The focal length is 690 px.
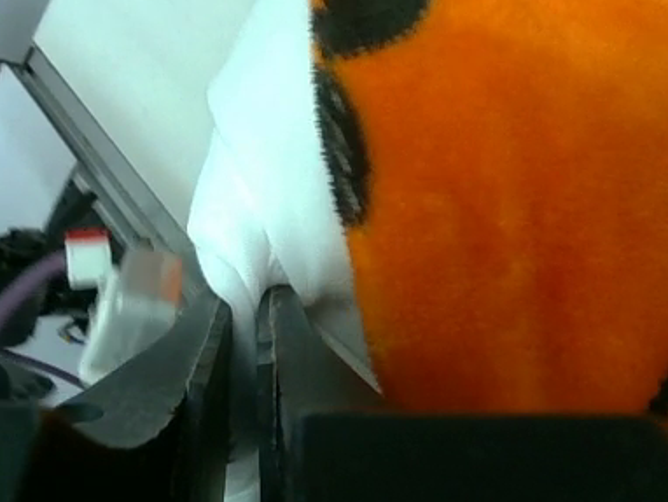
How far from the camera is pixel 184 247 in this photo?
1.842 ft

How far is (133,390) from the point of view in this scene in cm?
8.0

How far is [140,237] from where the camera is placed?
23.42 inches

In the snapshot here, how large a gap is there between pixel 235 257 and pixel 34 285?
42.8 centimetres

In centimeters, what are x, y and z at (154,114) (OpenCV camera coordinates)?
(-15.9, -12.1, 59.2)

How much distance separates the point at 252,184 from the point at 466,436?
101 millimetres

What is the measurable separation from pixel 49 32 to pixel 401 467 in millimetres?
766

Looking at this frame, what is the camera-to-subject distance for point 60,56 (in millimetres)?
680

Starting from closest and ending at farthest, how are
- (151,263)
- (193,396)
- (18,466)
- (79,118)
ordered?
(18,466) → (193,396) → (151,263) → (79,118)

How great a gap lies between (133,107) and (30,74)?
0.665 feet

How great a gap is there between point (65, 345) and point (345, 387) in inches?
24.02

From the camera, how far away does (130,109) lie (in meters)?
0.611

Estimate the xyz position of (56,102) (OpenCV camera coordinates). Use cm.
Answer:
(-28.9, -15.4, 68.4)

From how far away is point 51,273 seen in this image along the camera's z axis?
0.520 metres

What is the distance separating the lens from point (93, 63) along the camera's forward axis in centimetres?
64.6

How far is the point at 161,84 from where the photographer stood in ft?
1.925

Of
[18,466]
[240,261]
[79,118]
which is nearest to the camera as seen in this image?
[18,466]

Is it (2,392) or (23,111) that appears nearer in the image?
(2,392)

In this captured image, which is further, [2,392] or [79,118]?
[79,118]

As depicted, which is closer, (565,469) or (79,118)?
(565,469)

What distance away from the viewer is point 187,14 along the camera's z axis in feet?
1.873

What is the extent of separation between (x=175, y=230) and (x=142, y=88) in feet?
0.458

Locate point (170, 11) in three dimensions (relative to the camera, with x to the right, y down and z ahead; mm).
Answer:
(-145, -212, 585)
